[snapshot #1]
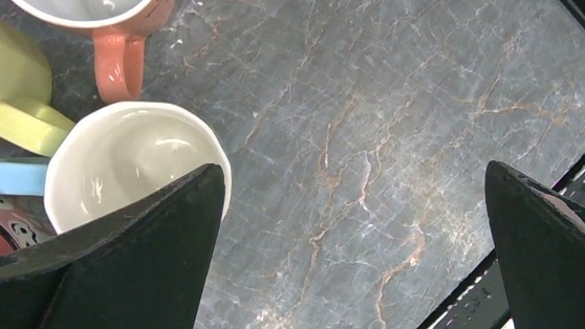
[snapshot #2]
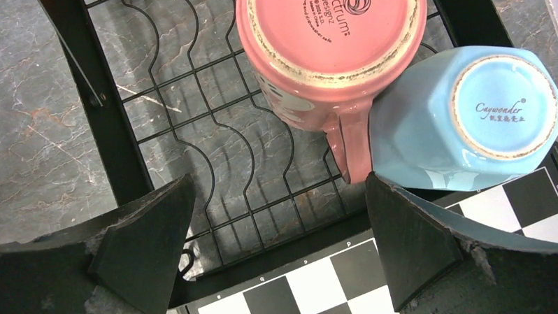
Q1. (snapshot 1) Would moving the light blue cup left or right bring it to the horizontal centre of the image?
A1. Right

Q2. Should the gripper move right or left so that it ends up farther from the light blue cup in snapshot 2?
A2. Left

